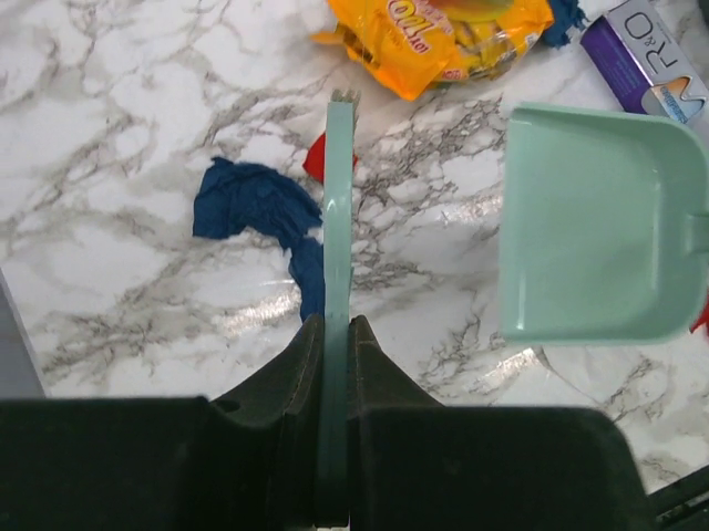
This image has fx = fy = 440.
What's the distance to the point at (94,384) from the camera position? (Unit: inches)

The depth of the point at (94,384) is 15.7 inches.

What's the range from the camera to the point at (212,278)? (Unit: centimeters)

The point at (212,278) appears at a camera distance of 41.2 centimeters.

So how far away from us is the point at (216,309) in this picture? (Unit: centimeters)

The point at (216,309) is at a depth of 41.0 centimeters.

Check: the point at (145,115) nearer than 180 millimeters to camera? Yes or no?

No

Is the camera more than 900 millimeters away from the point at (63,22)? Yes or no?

No

